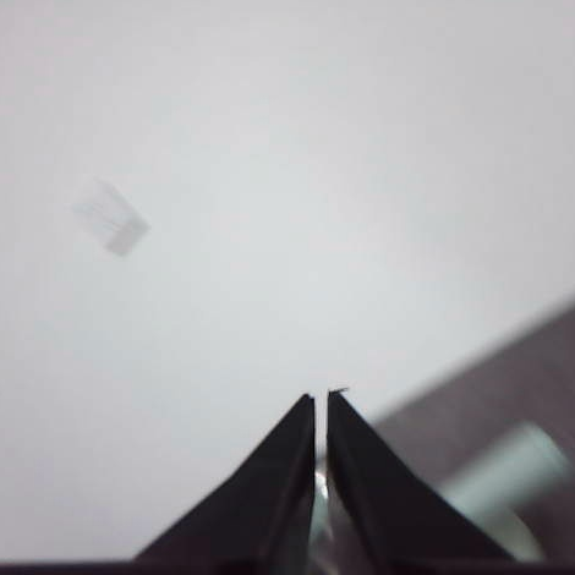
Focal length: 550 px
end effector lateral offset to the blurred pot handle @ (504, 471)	right by 10.9 cm
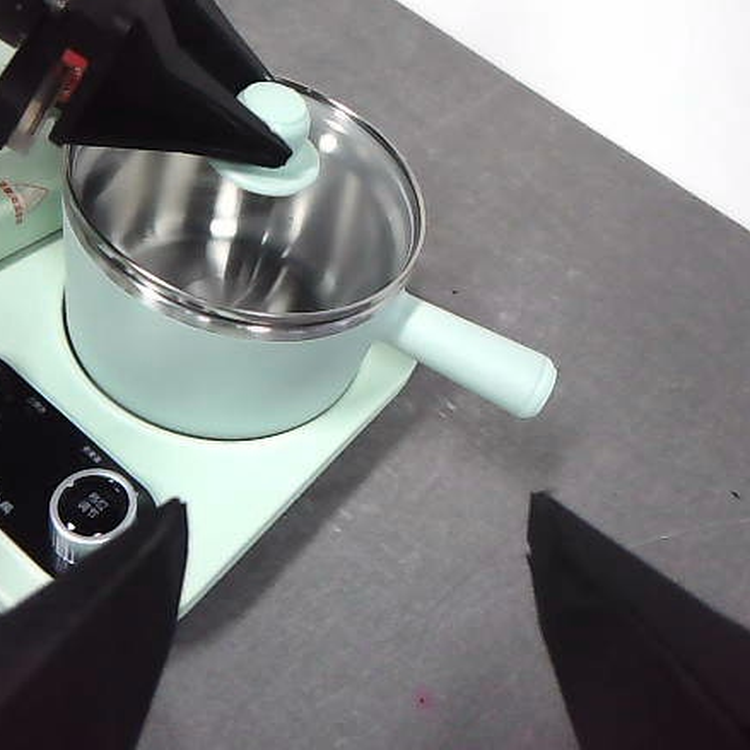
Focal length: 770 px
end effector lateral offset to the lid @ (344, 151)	left by 0.7 cm
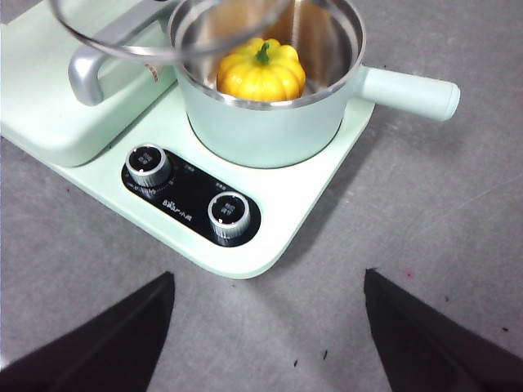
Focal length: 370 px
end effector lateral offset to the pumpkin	left by 0.6 cm
